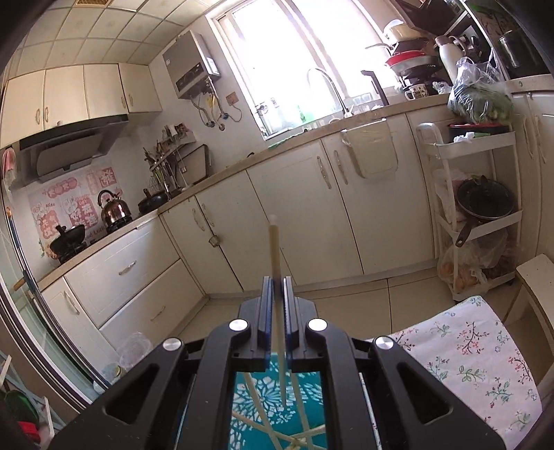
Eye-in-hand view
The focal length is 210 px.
How far away from the viewer does the spot at [309, 367] sit?
(A) 14.2 centimeters (B) 3.1 centimeters (C) 1.5 centimeters (D) 6.7 centimeters

(D)

how far is it the spot at [195, 124] to the spot at [442, 193]
(A) 169.5 centimeters (B) 78.5 centimeters

(A)

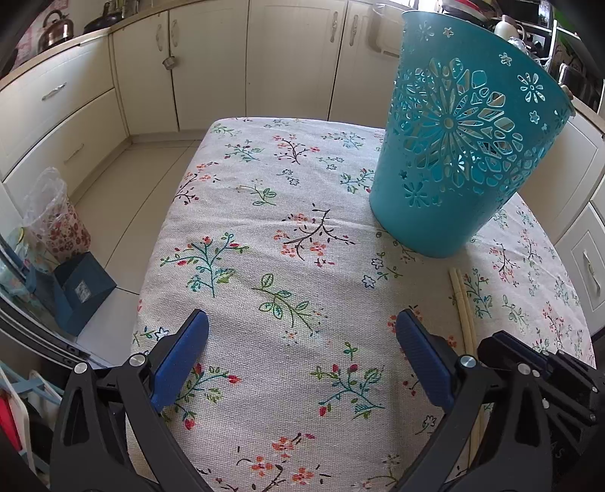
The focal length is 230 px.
How far away from the viewer does the teal cut-out plastic basket seen at [454, 151] sit?
(A) 2.0 centimeters (B) 0.9 centimeters (C) 4.5 centimeters (D) 9.8 centimeters

(D)

how far is it the teal cut-out plastic basket seen at [454, 151] to the spot at [231, 411]
(A) 9.1 centimeters (B) 33.7 centimeters (C) 17.5 centimeters

(C)

